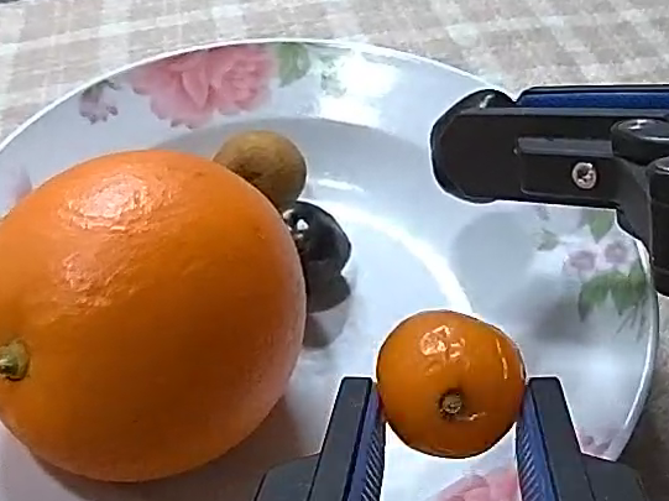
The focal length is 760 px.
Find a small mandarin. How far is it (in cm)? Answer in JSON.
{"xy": [450, 386], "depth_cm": 11.1}
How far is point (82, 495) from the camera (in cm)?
12.8
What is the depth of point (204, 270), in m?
0.126
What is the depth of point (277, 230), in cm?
14.9
